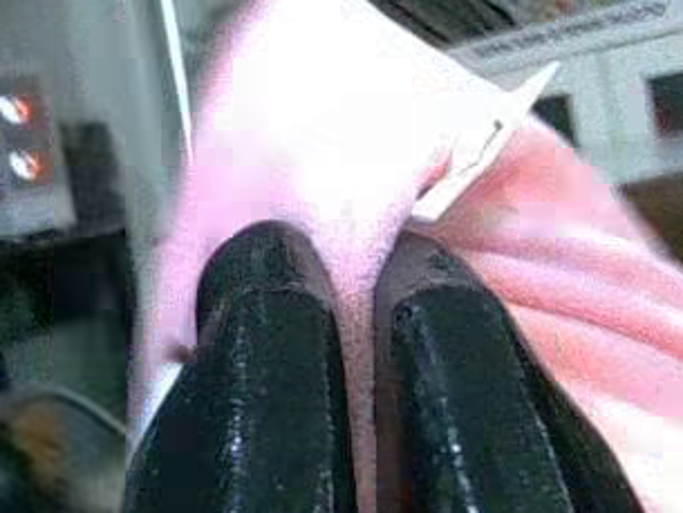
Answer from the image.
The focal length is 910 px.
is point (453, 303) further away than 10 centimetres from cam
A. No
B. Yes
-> A. No
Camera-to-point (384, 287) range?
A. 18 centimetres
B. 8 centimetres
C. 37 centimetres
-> B. 8 centimetres
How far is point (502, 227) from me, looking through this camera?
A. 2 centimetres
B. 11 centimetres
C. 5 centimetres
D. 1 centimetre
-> B. 11 centimetres
